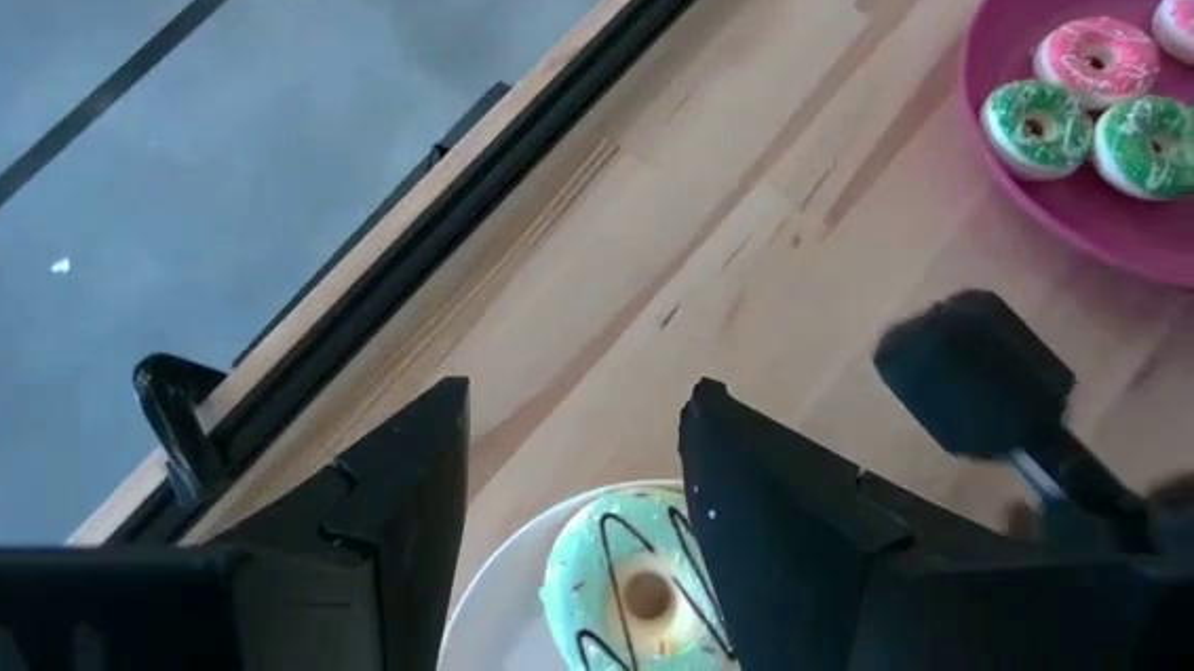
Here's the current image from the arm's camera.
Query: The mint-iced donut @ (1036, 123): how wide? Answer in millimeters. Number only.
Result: 49
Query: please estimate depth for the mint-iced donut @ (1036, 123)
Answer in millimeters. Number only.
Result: 314
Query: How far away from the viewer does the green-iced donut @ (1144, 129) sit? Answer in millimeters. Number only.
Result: 303
